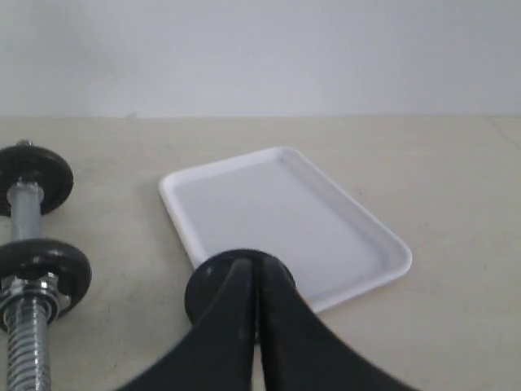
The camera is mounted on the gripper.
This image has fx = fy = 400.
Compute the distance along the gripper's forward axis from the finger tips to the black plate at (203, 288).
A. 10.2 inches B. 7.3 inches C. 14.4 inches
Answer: B
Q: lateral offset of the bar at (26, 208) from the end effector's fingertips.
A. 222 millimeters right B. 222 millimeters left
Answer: B
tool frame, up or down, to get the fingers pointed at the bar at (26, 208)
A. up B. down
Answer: B
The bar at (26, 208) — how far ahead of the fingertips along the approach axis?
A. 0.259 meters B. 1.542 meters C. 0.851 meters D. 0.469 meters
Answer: A
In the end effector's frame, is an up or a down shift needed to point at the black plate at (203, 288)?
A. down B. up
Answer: A
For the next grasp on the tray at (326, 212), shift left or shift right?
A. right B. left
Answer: A
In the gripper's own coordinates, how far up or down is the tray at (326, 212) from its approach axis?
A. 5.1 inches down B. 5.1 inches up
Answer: A
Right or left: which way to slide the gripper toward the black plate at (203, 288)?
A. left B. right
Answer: A
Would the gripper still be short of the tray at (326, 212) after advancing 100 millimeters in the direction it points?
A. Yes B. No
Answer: A
